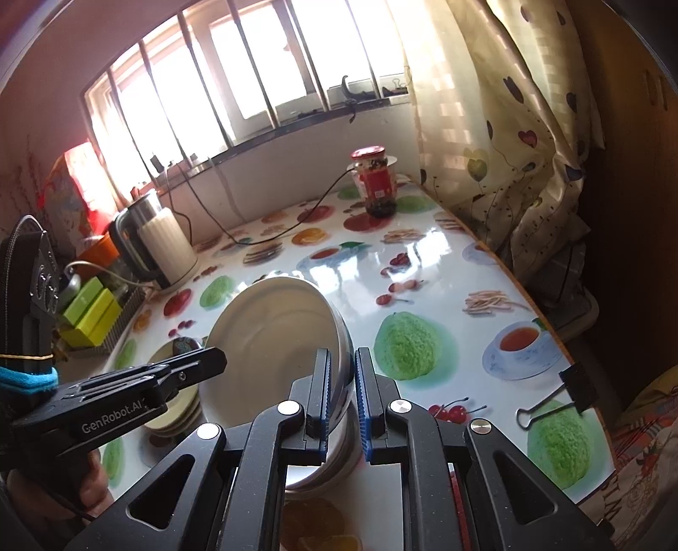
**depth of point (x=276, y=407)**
7.7 centimetres.

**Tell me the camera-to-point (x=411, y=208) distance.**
50.0 centimetres.

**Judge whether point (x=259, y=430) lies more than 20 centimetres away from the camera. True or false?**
False.

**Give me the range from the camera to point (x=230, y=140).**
58.3 centimetres.

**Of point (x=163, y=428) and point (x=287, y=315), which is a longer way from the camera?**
Point (x=163, y=428).

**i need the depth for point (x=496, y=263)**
31.5 centimetres.

